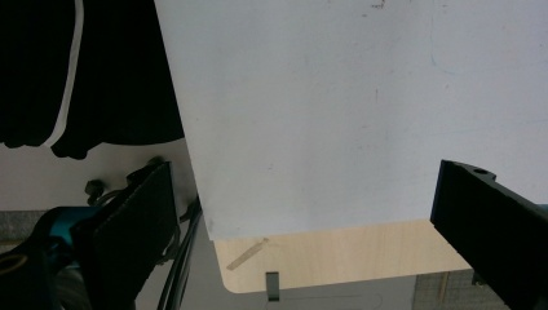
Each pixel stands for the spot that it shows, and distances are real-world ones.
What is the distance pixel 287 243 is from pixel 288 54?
10.82 inches

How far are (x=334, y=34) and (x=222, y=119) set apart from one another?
0.533 feet

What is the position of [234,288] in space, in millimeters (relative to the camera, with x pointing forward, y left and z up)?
(458, 64, -220)

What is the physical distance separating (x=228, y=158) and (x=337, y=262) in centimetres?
24.4

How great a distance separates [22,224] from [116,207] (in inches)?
62.44

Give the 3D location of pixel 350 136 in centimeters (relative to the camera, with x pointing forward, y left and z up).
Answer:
(35.4, -9.7, 2.3)

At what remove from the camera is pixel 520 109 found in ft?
1.124

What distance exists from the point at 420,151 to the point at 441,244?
17.2 centimetres

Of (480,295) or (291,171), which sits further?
(480,295)

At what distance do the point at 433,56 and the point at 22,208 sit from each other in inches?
61.46

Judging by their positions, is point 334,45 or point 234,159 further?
point 234,159

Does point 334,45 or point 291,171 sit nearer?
point 334,45

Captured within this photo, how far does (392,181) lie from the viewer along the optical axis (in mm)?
375

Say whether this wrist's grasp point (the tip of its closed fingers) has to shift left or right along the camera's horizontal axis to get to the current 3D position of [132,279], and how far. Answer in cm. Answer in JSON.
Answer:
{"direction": "left", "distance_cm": 4.5}

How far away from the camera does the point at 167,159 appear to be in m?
1.118

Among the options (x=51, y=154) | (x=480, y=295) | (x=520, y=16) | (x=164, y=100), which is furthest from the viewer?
(x=480, y=295)

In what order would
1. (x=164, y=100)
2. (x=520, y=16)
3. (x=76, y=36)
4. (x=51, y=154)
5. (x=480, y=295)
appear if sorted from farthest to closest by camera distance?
(x=480, y=295) > (x=51, y=154) > (x=164, y=100) > (x=76, y=36) > (x=520, y=16)

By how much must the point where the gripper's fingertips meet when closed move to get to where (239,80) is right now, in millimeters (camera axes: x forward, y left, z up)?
(218, 49, 93)

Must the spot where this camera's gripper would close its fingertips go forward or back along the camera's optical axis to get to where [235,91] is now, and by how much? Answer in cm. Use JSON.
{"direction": "forward", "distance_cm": 22.2}

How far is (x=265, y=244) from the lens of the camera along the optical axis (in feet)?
1.422

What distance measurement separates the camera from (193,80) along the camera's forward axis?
331 mm

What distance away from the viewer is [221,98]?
0.338 meters

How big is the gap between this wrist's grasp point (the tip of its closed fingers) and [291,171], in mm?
258

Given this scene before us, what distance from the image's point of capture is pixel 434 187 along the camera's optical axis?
379 millimetres

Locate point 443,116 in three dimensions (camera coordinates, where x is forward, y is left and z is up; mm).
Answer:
(346, -211, 47)

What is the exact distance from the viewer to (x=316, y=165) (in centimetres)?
36.7

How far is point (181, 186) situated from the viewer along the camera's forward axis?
1.156 m
